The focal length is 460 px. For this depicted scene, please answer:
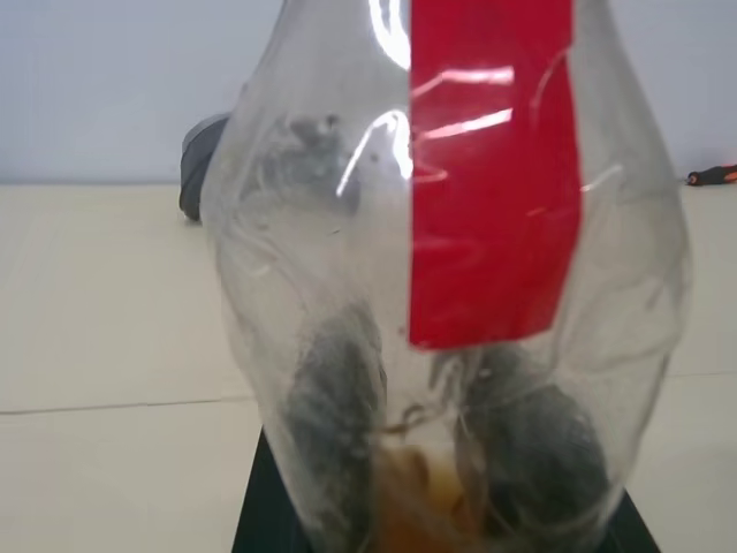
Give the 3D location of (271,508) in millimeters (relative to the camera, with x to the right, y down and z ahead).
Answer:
(-13, 31, 60)

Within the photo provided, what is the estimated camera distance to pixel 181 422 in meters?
0.22

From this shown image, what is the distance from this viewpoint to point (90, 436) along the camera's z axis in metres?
0.21

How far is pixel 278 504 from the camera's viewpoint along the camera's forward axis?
61 millimetres

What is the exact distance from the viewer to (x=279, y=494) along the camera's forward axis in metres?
0.06

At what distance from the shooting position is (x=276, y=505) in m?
0.06

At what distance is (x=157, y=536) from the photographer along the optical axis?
0.549ft

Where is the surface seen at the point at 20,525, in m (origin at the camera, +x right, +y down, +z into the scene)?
(-0.132, 0.095, 0.172)

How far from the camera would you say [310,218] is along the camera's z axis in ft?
0.63

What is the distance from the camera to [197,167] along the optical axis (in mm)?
426

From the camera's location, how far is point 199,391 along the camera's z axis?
241 mm

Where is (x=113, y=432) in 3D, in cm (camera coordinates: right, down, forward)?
(-12.1, 7.4, 21.5)
